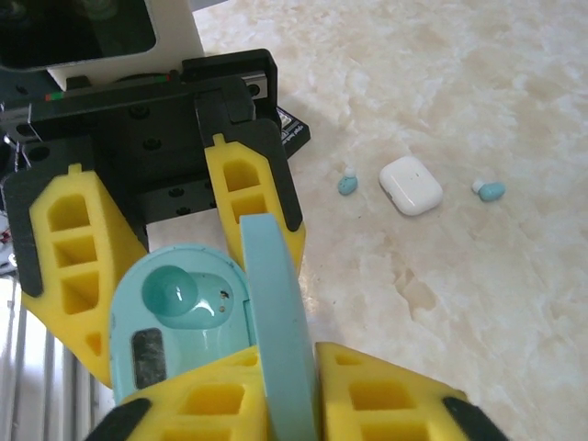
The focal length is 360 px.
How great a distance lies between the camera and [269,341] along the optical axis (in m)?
0.065

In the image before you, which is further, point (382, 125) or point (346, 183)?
point (382, 125)

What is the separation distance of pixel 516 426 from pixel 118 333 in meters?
0.289

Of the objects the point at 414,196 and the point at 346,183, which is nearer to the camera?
the point at 414,196

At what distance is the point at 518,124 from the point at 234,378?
41.6 centimetres

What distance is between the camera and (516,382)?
0.271m

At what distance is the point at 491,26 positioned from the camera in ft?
1.473

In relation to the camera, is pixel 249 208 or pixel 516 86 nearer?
pixel 249 208

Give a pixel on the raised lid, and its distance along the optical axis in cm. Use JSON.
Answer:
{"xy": [277, 313], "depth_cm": 6.6}

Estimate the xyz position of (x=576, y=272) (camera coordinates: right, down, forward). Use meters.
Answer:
(0.238, 0.040, 0.301)

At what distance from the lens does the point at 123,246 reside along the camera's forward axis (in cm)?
11.5

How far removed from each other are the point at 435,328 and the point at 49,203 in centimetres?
28.5

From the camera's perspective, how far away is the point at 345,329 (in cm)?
30.7

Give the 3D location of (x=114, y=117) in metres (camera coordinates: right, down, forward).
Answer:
(-0.059, -0.035, 0.118)

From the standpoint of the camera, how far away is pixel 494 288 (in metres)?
0.305

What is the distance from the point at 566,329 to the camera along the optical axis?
0.926ft

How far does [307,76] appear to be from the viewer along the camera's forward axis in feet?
1.489

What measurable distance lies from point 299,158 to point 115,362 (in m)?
0.326

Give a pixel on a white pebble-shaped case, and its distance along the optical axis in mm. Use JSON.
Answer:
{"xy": [411, 184], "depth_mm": 339}
